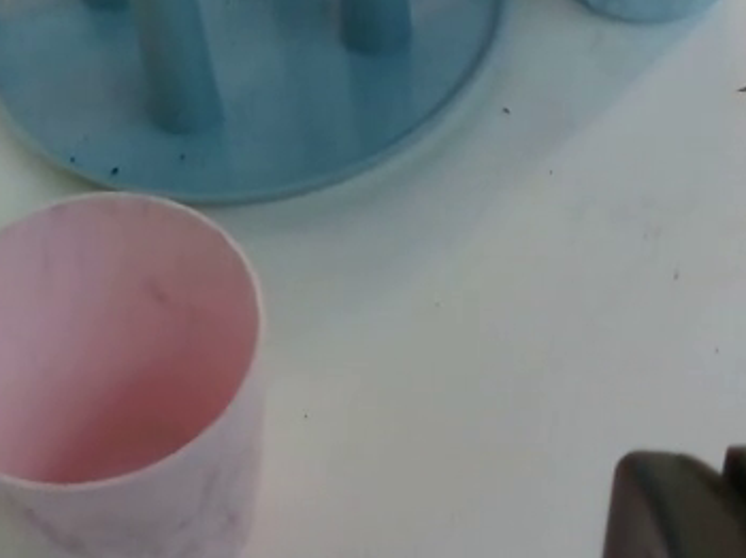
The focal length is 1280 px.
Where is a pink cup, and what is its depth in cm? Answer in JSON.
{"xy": [86, 348], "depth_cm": 33.8}
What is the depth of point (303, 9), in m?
0.467
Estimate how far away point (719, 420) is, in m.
0.343
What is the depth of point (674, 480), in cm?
10.3
